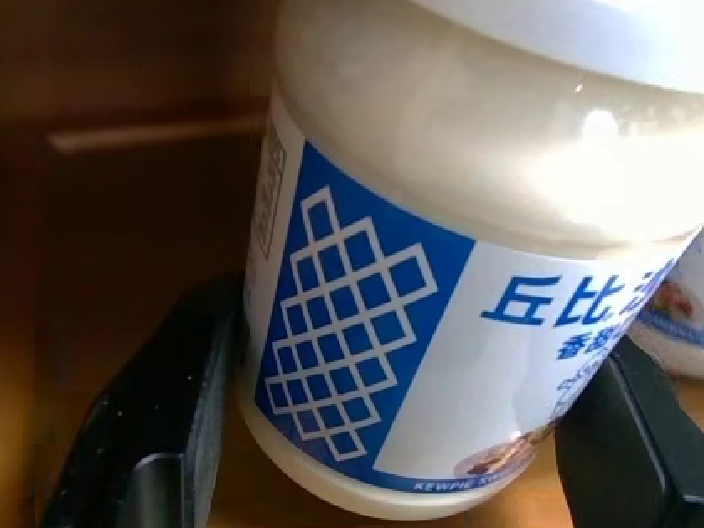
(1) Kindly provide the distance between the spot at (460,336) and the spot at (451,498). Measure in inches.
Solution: 1.3 in
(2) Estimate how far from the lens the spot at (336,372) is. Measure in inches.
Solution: 3.2 in
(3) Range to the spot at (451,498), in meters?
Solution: 0.092 m
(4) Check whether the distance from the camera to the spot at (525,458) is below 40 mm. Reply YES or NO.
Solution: NO
